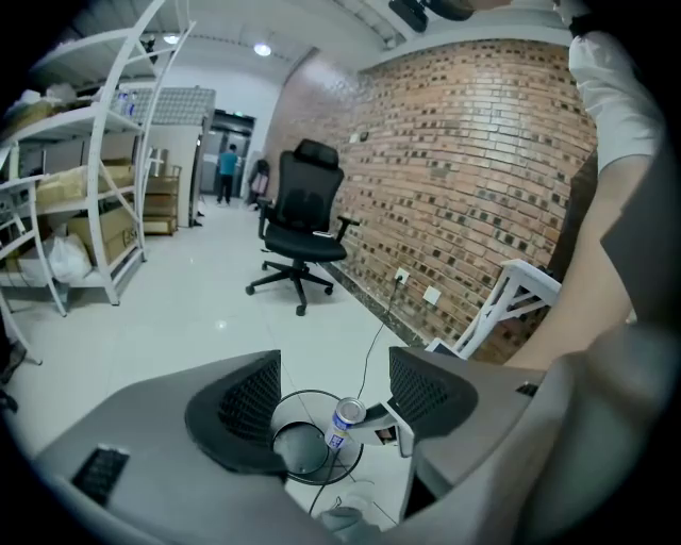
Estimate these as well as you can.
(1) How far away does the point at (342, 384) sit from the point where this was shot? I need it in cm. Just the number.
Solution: 65.5
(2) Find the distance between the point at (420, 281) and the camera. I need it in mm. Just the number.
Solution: 981
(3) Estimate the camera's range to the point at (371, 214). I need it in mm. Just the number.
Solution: 1280
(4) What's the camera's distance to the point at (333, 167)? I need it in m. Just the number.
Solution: 1.158
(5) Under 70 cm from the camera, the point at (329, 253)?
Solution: No.
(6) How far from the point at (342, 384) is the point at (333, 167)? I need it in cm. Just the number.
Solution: 144.5
